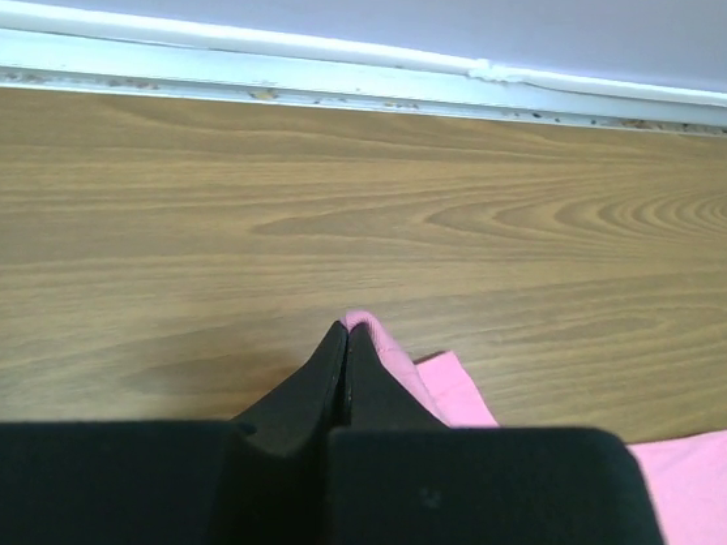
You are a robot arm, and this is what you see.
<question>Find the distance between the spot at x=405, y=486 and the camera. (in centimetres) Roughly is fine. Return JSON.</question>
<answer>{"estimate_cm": 3}</answer>
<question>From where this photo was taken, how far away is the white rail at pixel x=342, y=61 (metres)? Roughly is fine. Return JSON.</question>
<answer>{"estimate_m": 0.31}</answer>
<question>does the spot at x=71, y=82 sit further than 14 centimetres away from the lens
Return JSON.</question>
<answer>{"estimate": true}</answer>
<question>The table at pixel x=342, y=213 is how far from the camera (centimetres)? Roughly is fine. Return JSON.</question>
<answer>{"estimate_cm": 28}</answer>
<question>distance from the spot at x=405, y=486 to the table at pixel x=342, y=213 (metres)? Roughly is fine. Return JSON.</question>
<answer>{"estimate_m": 0.25}</answer>
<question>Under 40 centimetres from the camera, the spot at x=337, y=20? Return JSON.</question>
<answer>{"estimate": true}</answer>
